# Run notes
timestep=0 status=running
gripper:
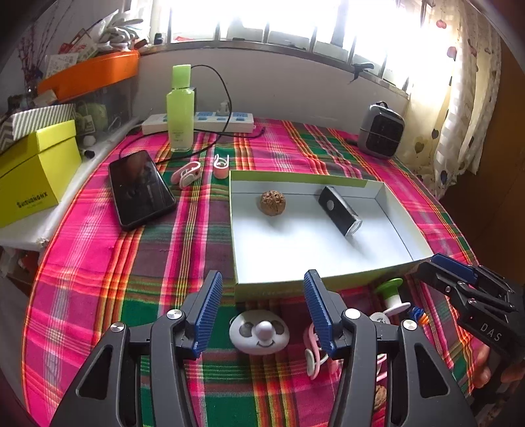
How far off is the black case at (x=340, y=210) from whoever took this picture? 9.1 in
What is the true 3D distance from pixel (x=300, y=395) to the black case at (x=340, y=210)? 7.9 in
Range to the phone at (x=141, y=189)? 8.9 in
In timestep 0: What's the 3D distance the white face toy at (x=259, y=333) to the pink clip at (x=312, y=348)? 1.7 in
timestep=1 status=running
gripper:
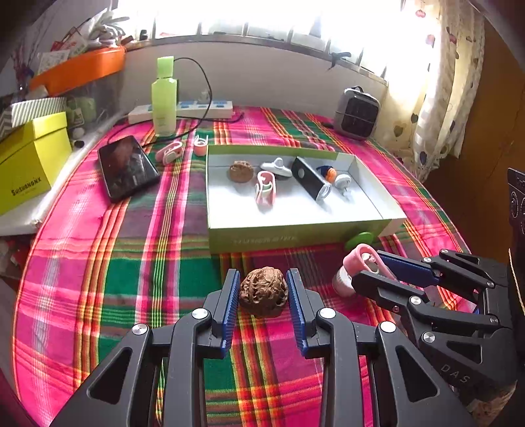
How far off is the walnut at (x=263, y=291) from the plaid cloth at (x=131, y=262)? 6.3 in
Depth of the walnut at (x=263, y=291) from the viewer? 4.1 in
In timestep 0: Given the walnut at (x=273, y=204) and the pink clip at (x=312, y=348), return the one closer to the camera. The pink clip
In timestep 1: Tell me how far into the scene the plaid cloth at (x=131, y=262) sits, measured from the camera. 7.1 in
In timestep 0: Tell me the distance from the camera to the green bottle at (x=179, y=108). 10.5 in
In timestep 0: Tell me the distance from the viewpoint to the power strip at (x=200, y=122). 14.7 in
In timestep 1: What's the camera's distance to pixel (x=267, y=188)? 10.5 in
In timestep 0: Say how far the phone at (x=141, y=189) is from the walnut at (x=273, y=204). 6.7 in
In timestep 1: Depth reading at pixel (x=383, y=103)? 25.1 in
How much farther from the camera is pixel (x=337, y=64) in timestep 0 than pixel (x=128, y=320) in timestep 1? 12.1 in
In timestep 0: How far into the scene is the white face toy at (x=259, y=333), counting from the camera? 4.9 in
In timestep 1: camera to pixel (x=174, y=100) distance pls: 13.1 in
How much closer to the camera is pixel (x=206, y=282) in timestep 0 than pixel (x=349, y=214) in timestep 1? 7.0 in
